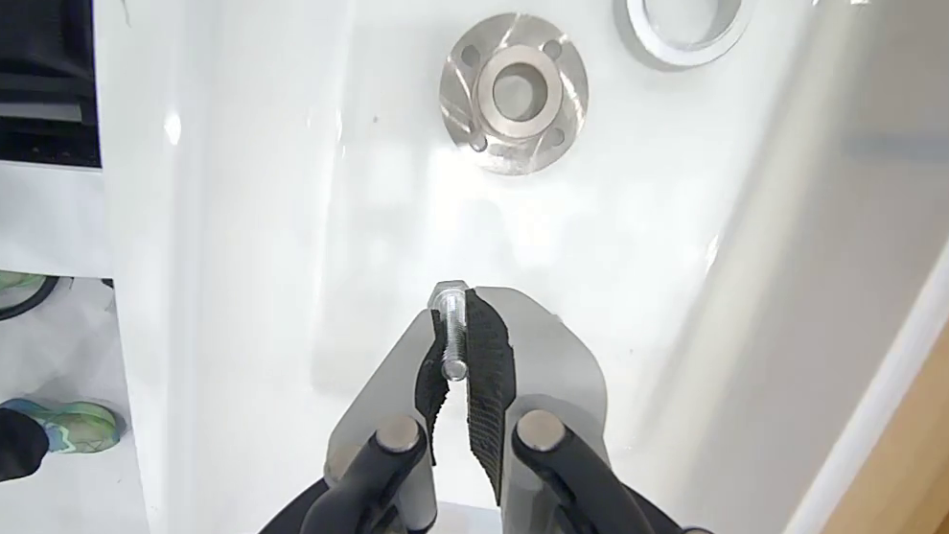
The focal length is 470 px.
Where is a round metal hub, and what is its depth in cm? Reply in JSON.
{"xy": [503, 58], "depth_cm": 15.4}
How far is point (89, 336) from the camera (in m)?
0.843
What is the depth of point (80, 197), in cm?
48.3
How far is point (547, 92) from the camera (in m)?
0.158
